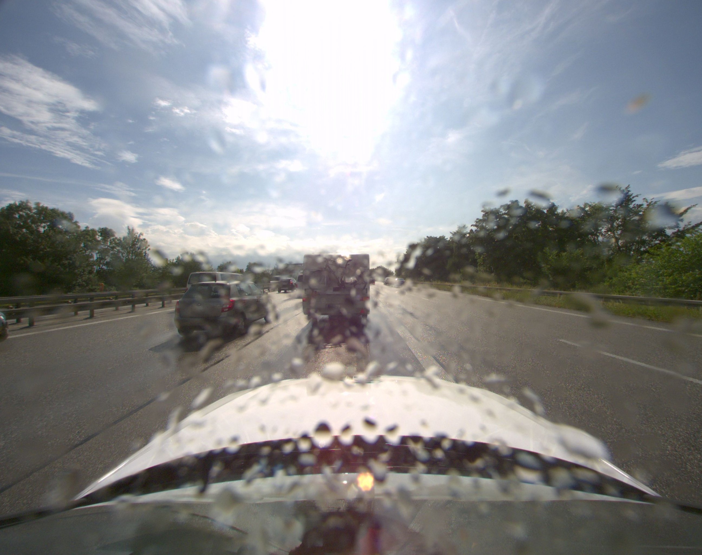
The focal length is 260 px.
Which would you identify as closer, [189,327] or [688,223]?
[189,327]

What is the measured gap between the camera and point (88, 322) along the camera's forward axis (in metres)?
9.98

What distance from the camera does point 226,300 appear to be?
6572 millimetres

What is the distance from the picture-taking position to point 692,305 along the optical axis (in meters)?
8.56

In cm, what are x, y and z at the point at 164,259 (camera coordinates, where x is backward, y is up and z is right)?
(-6499, 401, -4744)

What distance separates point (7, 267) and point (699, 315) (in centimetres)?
5083

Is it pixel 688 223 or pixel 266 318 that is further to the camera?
pixel 688 223

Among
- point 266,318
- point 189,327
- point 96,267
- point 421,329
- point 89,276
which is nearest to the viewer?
point 189,327

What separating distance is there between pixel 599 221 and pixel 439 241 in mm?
21509

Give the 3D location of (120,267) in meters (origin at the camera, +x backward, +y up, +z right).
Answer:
(-39.72, 1.30, -35.57)

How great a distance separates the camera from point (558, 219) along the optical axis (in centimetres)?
2465

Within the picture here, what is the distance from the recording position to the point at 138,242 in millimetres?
43963

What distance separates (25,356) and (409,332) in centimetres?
846

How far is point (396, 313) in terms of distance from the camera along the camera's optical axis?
1125 cm

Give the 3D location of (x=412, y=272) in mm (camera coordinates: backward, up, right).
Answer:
(-63458, 910, 13628)

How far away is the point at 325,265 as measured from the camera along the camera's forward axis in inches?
319

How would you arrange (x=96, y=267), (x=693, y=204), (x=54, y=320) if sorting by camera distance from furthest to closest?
1. (x=96, y=267)
2. (x=693, y=204)
3. (x=54, y=320)

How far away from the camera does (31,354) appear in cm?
555

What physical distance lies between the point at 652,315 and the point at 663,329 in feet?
8.66

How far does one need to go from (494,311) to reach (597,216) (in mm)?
21423

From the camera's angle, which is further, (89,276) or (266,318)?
(89,276)

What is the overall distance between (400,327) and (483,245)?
2289 centimetres

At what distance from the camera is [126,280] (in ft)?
138
